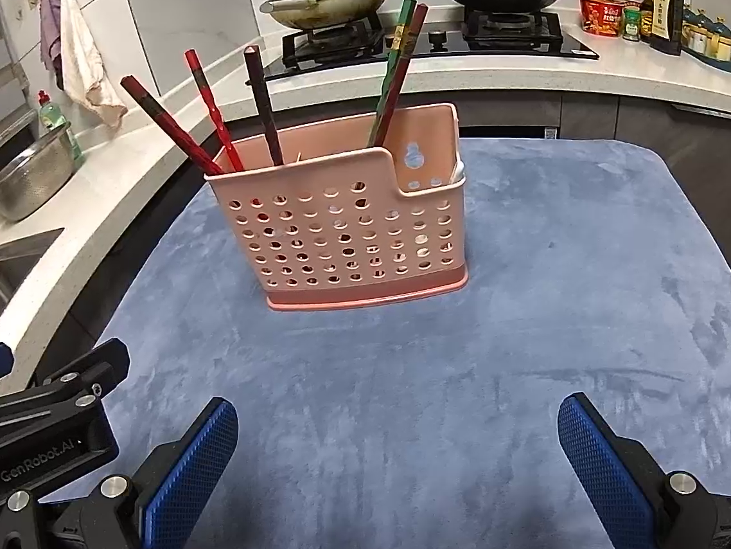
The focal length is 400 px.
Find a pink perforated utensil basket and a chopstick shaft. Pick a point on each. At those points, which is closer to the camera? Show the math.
Pink perforated utensil basket: at (348, 225), depth ≈ 28.8 cm
Chopstick shaft: at (252, 54), depth ≈ 16.2 cm
Comparison: 16.2 < 28.8
Answer: chopstick shaft
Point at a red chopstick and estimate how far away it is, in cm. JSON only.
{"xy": [130, 83], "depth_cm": 19.1}
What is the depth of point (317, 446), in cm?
26.6
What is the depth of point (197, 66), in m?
0.259
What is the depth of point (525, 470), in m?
0.234
